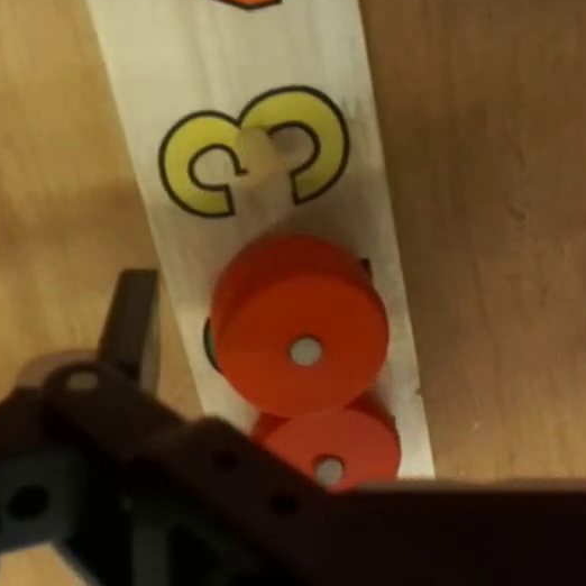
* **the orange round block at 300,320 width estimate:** 4 cm
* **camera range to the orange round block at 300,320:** 17 cm
